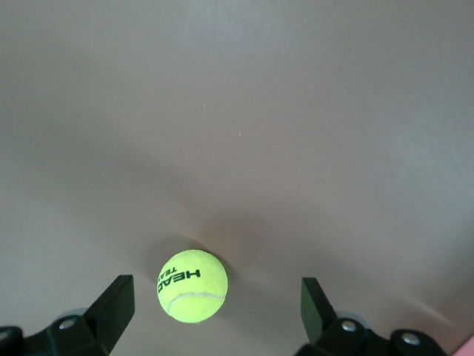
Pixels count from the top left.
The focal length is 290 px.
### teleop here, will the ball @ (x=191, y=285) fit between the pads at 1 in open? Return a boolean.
False

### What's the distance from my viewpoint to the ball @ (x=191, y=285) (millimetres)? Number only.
244

